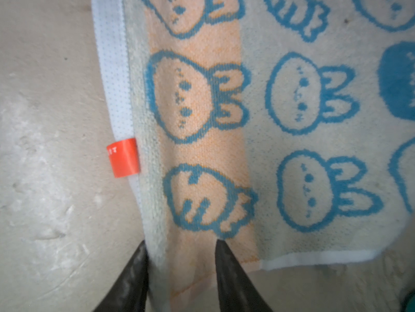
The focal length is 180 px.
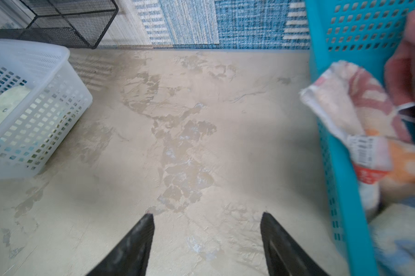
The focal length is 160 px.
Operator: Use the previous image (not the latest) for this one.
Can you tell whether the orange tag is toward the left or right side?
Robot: Left
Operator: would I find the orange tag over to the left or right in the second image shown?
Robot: Right
